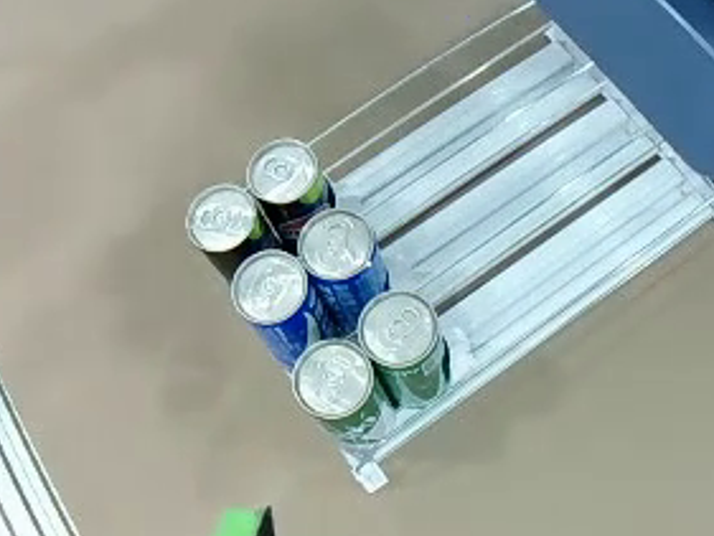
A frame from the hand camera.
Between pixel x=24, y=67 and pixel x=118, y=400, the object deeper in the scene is pixel x=24, y=67.
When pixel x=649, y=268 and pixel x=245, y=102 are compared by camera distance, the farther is pixel x=245, y=102.
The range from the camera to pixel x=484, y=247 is 0.736 m.
